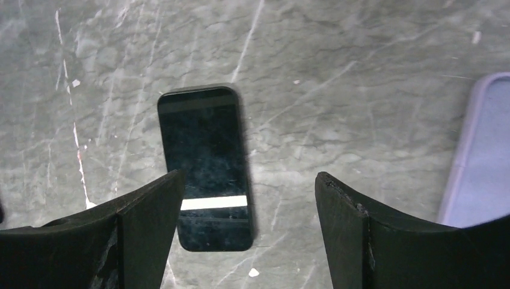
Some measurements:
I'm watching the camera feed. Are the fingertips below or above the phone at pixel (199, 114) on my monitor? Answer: below
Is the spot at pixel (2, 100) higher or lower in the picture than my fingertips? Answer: higher
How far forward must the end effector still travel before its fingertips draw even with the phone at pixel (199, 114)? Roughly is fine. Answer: ~8 centimeters
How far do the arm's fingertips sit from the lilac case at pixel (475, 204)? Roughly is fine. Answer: ~19 centimeters
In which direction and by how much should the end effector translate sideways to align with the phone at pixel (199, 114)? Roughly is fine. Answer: left: 5 centimeters
